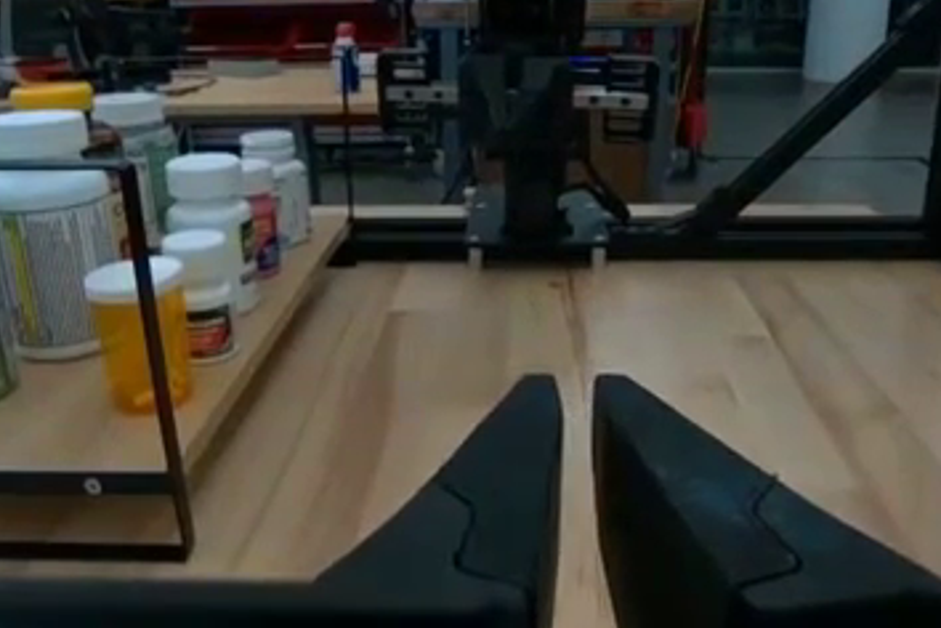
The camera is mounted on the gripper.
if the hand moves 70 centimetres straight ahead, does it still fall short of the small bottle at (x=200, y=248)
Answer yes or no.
No
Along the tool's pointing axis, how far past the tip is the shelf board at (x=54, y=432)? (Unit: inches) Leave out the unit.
10
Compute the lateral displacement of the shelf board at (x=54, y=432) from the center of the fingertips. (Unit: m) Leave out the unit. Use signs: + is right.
-0.22
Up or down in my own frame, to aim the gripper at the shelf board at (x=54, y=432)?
down
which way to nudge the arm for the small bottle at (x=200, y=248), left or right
left
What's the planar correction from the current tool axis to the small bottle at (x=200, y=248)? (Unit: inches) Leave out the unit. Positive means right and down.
[-7, 3]
